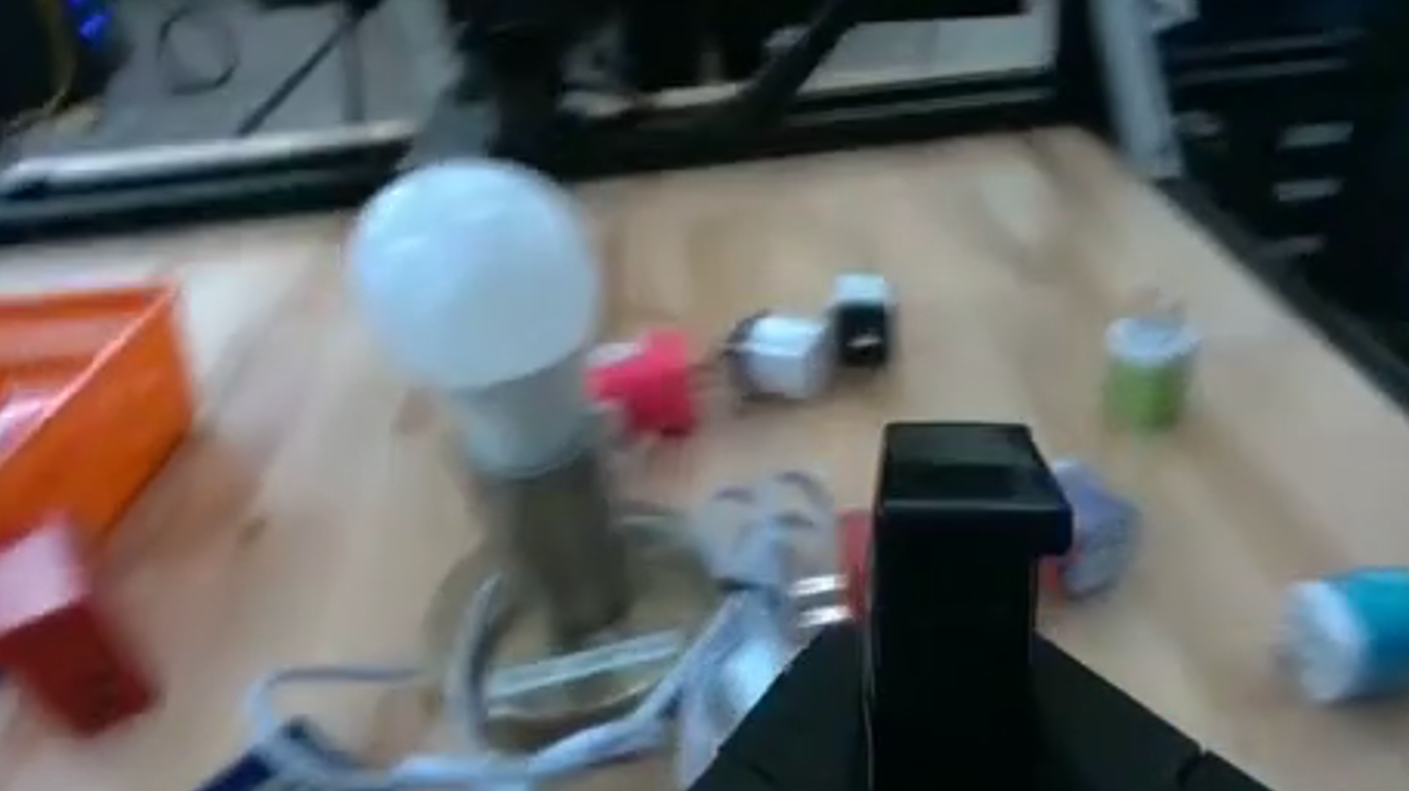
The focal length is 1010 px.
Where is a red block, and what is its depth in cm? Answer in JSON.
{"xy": [54, 638], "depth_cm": 28.1}
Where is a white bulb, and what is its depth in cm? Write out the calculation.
Location: (474, 245)
Edge pixels: (474, 162), (474, 455)
Apparent size = 455 - 162 = 293 px
Actual size: about 7.1 cm
Distance = focal length * actual size / apparent size = 1010 * 7.1 / 293 = 24.5 cm
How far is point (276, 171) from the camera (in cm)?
66.4
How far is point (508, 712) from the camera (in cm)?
28.0
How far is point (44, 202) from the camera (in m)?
0.644
